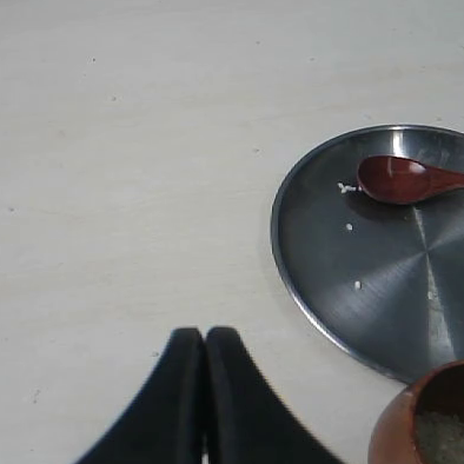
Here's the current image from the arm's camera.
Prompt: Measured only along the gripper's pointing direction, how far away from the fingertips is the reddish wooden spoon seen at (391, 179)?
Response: Roughly 28.6 centimeters

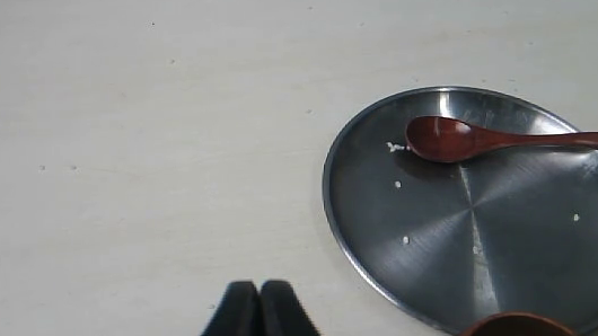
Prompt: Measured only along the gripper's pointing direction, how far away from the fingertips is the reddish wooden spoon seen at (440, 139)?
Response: Roughly 28.5 centimeters

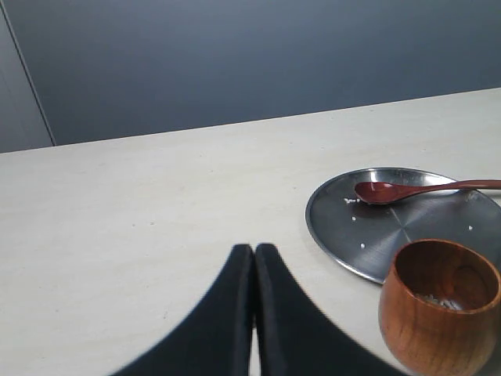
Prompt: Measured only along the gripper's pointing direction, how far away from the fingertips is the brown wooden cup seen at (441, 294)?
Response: Roughly 14.1 centimeters

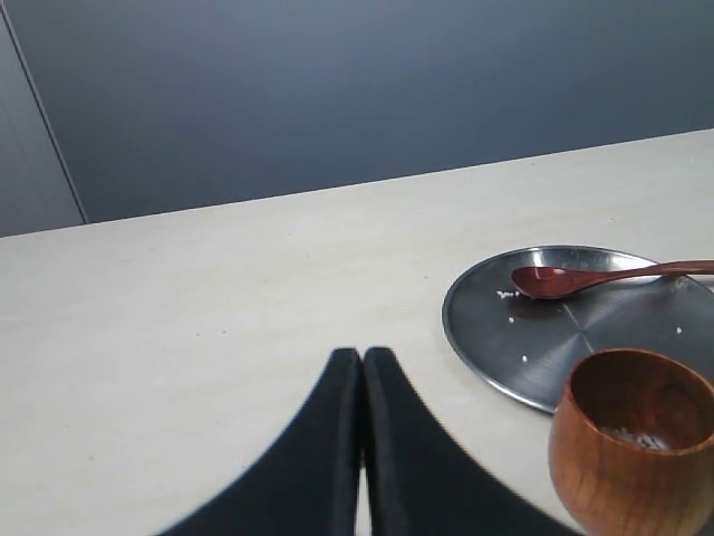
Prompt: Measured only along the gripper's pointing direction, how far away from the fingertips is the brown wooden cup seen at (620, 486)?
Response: Roughly 8.3 centimeters

